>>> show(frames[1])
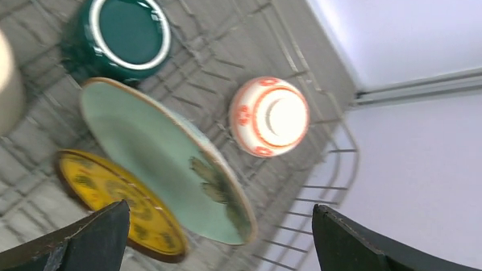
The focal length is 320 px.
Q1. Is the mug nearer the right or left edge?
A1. Left.

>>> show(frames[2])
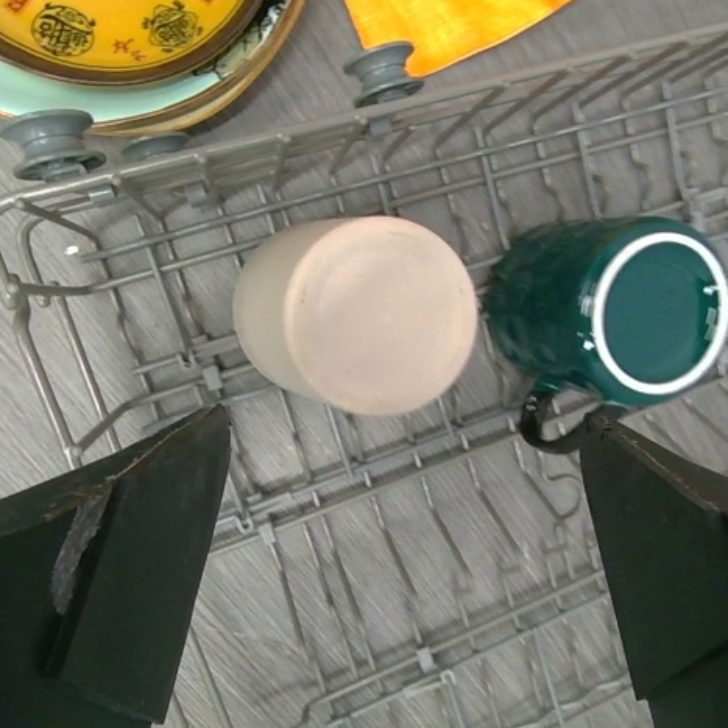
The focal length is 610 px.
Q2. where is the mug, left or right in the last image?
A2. Right.

